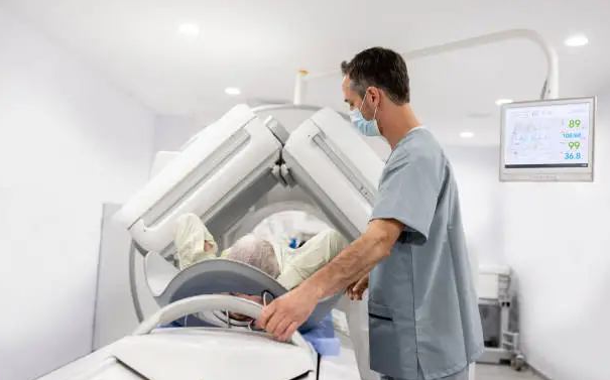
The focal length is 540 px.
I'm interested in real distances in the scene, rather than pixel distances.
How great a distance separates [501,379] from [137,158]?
3.86 m

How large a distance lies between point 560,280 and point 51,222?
3841 millimetres

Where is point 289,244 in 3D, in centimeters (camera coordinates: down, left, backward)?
(30, 8, -302)

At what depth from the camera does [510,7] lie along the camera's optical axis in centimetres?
267

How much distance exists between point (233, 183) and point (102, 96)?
3.10m

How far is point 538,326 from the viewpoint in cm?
480

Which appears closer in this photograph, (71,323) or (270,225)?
(71,323)

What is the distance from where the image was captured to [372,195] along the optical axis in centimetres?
176

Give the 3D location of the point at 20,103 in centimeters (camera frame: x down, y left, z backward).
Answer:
(-52, 170, -325)

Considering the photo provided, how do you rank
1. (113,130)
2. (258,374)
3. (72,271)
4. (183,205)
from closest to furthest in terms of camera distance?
(258,374) → (183,205) → (72,271) → (113,130)

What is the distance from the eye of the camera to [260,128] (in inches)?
71.4

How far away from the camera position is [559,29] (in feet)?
9.60

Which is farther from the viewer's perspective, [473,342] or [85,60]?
[85,60]

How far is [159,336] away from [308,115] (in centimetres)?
140

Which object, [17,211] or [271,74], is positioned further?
[271,74]

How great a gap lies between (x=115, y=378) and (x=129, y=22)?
2651 mm

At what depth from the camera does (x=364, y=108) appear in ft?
4.52

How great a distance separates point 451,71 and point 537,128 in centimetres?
167

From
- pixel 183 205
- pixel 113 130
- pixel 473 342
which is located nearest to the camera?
pixel 473 342

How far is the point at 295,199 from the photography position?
7.58 ft

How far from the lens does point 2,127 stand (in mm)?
3067

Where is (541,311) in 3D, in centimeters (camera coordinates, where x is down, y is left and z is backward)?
(106, -206, -474)

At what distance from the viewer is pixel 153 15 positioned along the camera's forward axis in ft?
9.87
